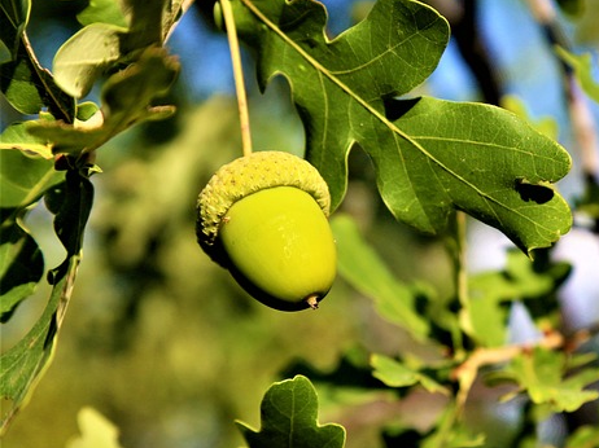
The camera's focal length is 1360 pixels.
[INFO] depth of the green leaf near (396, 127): 224mm
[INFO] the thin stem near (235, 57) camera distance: 215mm
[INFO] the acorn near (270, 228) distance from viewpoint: 210mm
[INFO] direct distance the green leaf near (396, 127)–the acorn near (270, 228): 29mm
